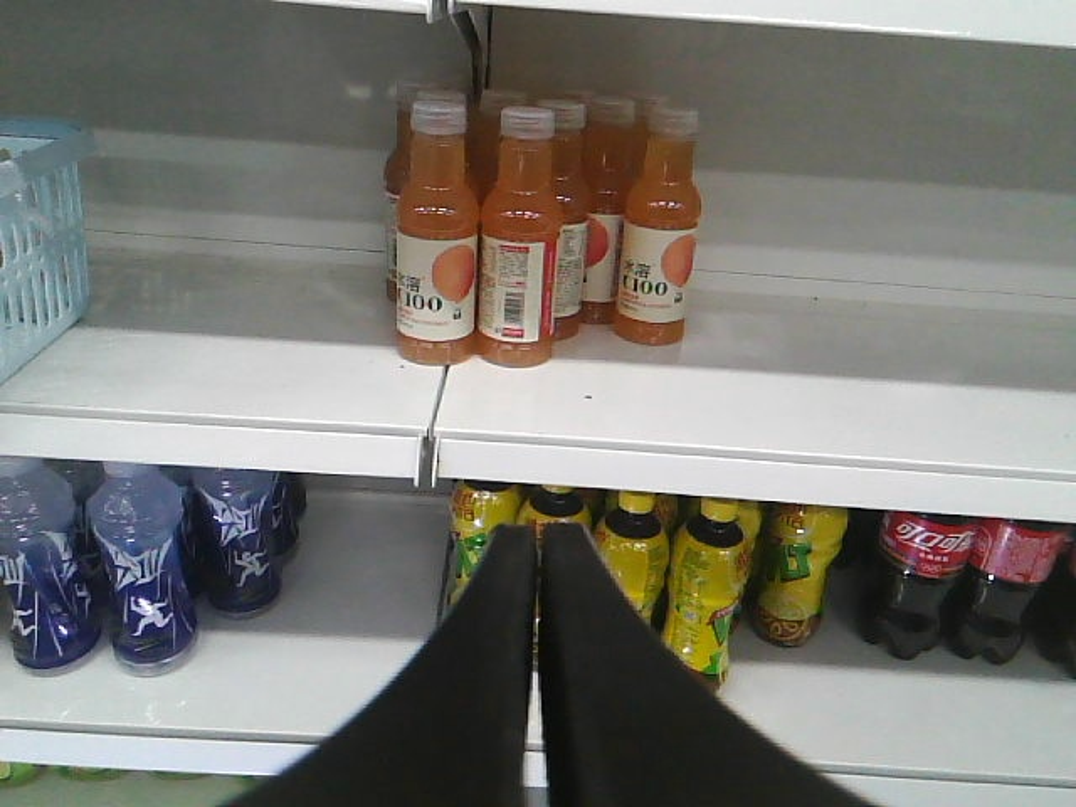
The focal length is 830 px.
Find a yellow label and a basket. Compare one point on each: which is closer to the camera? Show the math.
Yellow label: pixel (636, 562), depth: about 69.8 cm
Basket: pixel (42, 236), depth: about 60.7 cm
Depths: 60.7 < 69.8
Answer: basket
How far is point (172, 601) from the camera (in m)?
0.731
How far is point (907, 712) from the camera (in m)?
0.766
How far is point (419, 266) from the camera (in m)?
0.632
